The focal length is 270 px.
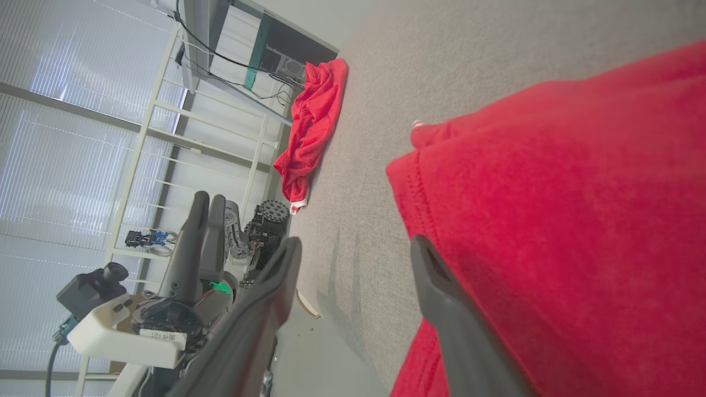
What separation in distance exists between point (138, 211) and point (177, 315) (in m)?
2.327

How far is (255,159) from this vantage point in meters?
2.179

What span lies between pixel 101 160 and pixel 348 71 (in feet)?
7.608

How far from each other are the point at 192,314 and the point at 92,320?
65 mm

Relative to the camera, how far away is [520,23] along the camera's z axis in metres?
0.137

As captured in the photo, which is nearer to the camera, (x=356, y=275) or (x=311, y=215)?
(x=356, y=275)

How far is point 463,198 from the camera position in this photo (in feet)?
0.341

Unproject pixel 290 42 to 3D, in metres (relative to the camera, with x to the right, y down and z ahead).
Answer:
(-0.285, -0.819, 1.235)

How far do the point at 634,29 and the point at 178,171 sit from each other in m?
2.437

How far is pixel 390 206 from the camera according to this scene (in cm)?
21.2

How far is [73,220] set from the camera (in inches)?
73.12

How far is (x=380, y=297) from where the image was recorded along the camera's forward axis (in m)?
0.207

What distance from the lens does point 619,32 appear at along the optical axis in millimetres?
96

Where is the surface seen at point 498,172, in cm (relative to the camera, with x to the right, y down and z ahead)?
(4.8, -1.6, 9.0)

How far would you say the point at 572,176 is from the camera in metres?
0.073

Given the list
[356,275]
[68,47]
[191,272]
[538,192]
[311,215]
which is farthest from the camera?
[68,47]

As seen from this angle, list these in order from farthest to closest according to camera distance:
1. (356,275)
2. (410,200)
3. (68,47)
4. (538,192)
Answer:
(68,47) → (356,275) → (410,200) → (538,192)

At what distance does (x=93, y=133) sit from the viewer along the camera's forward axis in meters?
1.837

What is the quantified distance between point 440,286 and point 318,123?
1.204 ft

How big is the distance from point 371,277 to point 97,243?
2.538 m

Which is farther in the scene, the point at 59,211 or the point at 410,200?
the point at 59,211

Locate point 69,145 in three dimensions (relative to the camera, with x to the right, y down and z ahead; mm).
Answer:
(-1955, -525, 1795)

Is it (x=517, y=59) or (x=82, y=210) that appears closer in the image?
(x=517, y=59)
